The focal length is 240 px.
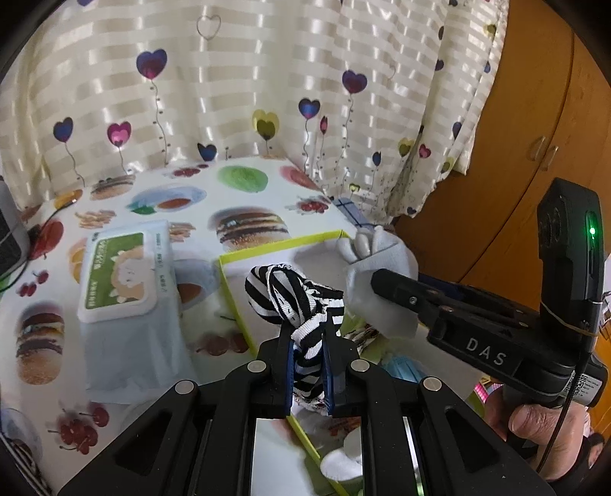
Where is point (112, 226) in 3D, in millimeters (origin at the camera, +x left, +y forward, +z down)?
(261, 239, -44)

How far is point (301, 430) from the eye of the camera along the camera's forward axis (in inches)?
4.79

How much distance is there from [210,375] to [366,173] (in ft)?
2.206

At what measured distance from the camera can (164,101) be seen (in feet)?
1.021

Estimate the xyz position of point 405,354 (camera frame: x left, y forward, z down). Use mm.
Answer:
(-88, 181, 83)

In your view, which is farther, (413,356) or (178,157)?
(178,157)

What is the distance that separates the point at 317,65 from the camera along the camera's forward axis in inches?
13.64

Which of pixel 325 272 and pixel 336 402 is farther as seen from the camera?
pixel 325 272

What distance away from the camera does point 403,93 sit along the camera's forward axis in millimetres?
496

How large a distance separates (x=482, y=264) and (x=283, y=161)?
76.6cm

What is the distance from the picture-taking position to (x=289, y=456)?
13.1cm

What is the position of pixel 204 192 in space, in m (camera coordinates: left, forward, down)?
(0.158, 0.334, -0.105)

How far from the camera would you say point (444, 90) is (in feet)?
1.603

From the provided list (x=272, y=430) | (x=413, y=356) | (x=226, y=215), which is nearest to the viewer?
(x=272, y=430)

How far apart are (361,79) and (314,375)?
61.4 centimetres

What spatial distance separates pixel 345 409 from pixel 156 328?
0.401 ft

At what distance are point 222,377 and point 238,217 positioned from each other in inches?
8.33

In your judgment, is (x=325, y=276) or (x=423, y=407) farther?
(x=325, y=276)

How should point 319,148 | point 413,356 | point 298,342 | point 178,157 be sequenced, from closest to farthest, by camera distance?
1. point 298,342
2. point 413,356
3. point 178,157
4. point 319,148

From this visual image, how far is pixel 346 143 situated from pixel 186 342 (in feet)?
1.985

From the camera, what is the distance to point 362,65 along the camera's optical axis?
409 millimetres

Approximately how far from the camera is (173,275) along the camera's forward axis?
160 millimetres

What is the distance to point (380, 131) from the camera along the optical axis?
0.572m
